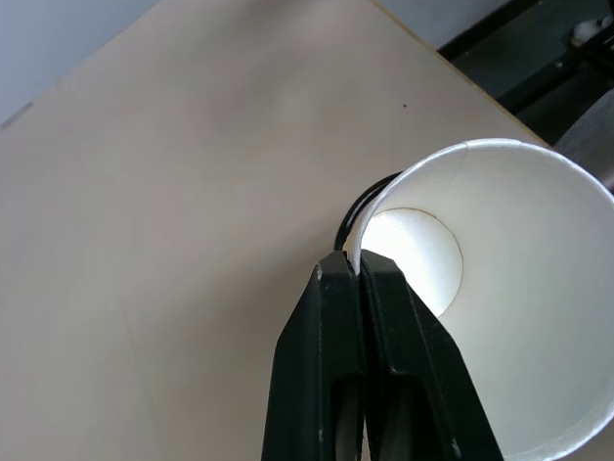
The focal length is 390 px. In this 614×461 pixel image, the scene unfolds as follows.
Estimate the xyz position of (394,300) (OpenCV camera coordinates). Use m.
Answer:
(0.016, 0.013, 0.070)

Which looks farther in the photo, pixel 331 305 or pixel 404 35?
pixel 404 35

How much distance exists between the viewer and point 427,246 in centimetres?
15.2

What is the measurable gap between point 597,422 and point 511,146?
0.06m

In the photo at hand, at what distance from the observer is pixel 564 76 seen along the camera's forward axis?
0.88 m

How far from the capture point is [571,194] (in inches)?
3.59

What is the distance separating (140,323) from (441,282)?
0.29m

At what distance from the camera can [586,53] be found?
0.86 m

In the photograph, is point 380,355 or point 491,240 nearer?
point 380,355

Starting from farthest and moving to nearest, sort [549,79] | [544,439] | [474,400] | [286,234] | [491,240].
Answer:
[549,79] > [286,234] > [491,240] > [544,439] > [474,400]

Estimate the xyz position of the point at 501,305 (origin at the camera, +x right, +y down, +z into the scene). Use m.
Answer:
(0.069, 0.027, 0.135)

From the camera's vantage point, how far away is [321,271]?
0.250 ft

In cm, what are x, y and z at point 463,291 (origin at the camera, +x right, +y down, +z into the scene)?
(6.2, 2.4, 15.1)

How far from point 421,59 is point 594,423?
1.127 ft

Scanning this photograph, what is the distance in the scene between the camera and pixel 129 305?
1.192 ft

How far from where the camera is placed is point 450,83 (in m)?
0.34

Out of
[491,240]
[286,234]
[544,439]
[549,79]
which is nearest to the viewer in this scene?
[544,439]

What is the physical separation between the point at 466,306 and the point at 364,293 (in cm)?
9.0

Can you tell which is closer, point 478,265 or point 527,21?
point 478,265

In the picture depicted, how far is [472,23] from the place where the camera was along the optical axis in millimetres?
918

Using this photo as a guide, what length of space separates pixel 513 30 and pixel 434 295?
1.08 meters

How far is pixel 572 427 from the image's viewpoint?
0.08 metres
